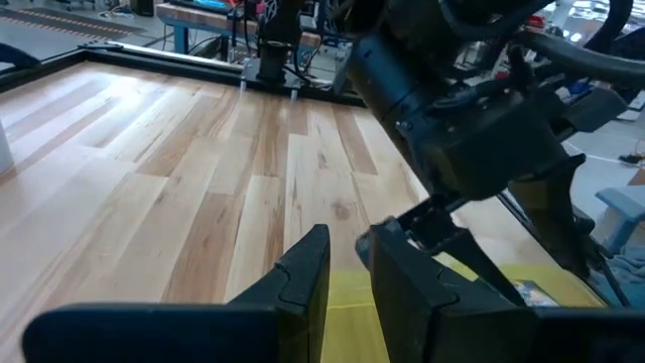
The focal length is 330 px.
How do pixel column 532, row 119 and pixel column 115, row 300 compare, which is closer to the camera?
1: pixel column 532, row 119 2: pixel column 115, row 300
1

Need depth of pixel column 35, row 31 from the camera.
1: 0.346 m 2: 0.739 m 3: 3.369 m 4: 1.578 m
3

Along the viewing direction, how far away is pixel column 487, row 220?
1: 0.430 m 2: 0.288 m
1

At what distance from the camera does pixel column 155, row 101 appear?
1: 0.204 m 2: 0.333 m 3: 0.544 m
3

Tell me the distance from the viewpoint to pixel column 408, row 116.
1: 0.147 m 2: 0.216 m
2

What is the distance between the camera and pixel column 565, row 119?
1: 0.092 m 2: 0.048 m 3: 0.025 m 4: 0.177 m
4

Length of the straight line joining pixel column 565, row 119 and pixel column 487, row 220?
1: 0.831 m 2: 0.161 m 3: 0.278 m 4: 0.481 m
3

